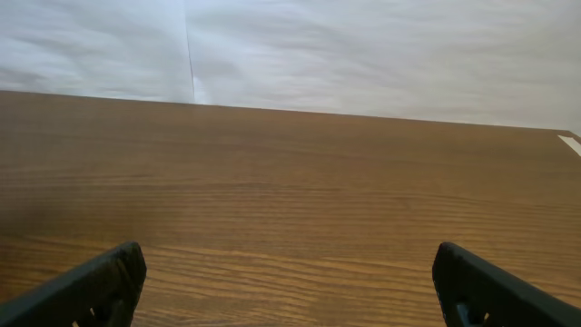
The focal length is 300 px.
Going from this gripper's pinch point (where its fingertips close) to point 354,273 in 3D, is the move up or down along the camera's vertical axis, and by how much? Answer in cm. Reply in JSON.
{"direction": "down", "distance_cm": 7.8}

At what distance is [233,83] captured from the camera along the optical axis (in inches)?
24.12

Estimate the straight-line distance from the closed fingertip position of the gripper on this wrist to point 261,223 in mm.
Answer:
259

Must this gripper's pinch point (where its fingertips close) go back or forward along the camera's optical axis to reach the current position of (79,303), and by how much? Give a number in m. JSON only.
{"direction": "back", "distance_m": 0.029}

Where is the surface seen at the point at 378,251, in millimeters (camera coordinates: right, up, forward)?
(98, -93, 328)

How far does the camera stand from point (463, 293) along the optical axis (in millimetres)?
81

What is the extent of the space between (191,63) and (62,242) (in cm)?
40.4

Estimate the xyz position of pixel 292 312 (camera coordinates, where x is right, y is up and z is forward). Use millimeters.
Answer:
(3, -128, 260)

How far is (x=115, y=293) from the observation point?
0.084 m

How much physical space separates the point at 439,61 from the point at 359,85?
6.08 inches

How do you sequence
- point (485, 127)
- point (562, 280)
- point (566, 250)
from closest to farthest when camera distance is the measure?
1. point (562, 280)
2. point (566, 250)
3. point (485, 127)

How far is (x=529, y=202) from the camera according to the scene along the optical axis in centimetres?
42.0

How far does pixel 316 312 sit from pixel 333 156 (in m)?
0.277

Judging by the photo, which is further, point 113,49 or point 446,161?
point 113,49

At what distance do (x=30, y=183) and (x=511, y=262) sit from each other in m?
0.597

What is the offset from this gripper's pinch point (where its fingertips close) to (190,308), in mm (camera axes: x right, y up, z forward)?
(-86, -92, 156)

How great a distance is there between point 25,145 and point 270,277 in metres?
0.458

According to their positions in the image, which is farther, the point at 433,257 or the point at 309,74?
the point at 309,74

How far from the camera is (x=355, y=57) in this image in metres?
0.570

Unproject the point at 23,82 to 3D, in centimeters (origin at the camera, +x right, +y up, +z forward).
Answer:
(-57.2, 18.2, 63.4)

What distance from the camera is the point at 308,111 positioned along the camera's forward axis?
0.640 m

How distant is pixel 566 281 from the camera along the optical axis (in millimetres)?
309

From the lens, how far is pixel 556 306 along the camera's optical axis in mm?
62

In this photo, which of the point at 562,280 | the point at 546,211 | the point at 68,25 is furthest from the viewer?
the point at 68,25

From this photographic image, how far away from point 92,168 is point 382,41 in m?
0.530

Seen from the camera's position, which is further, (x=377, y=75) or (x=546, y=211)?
(x=377, y=75)

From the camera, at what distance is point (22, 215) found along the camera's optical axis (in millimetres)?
341
